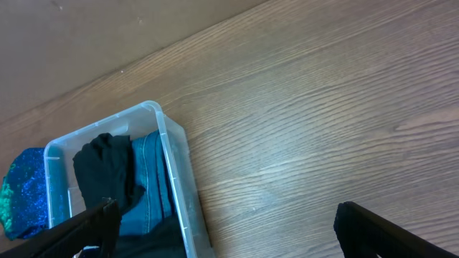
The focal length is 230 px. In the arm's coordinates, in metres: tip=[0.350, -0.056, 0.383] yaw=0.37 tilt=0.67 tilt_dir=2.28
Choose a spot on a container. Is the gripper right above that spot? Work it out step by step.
Container: at (138, 121)
Going straight down, the gripper lands at: (277, 182)
Offset right in the picture ≈ -0.267 m
Offset up in the picture ≈ 0.119 m
Picture right, in the arm's axes = (cos(yaw), sin(yaw)) = (cos(0.37), sin(0.37)) = (0.932, 0.362)
Picture up, in the arm's axes = (-sin(yaw), cos(yaw)) = (-0.362, 0.932)
Move = offset right * picture right + offset up * picture up = -0.267 * (0.932, 0.362) + 0.119 * (-0.362, 0.932) = (-0.292, 0.014) m
New position = tip + move = (0.350, -0.056) + (-0.292, 0.014) = (0.058, -0.042) m
Length of the move = sqrt((-0.292)^2 + 0.014^2) = 0.292 m
Lined up (within 0.02 m)? 0.292 >= 0.02, so no
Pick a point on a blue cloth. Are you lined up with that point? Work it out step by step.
Blue cloth: at (153, 208)
Going straight down, the gripper lands at: (277, 182)
Offset right in the picture ≈ -0.236 m
Offset up in the picture ≈ -0.053 m
Picture right, in the arm's axes = (cos(yaw), sin(yaw)) = (cos(0.37), sin(0.37)) = (0.932, 0.362)
Picture up, in the arm's axes = (-sin(yaw), cos(yaw)) = (-0.362, 0.932)
Move = offset right * picture right + offset up * picture up = -0.236 * (0.932, 0.362) + (-0.053) * (-0.362, 0.932) = (-0.201, -0.135) m
New position = tip + move = (0.350, -0.056) + (-0.201, -0.135) = (0.149, -0.191) m
Length of the move = sqrt((-0.201)^2 + (-0.135)^2) = 0.242 m
Lined up (within 0.02 m)? 0.242 >= 0.02, so no
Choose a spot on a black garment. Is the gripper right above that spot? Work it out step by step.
Black garment: at (104, 158)
Going straight down, the gripper lands at: (277, 182)
Offset right in the picture ≈ -0.322 m
Offset up in the picture ≈ 0.042 m
Picture right, in the arm's axes = (cos(yaw), sin(yaw)) = (cos(0.37), sin(0.37)) = (0.932, 0.362)
Picture up, in the arm's axes = (-sin(yaw), cos(yaw)) = (-0.362, 0.932)
Move = offset right * picture right + offset up * picture up = -0.322 * (0.932, 0.362) + 0.042 * (-0.362, 0.932) = (-0.315, -0.077) m
New position = tip + move = (0.350, -0.056) + (-0.315, -0.077) = (0.035, -0.133) m
Length of the move = sqrt((-0.315)^2 + (-0.077)^2) = 0.324 m
Lined up (within 0.02 m)? 0.324 >= 0.02, so no
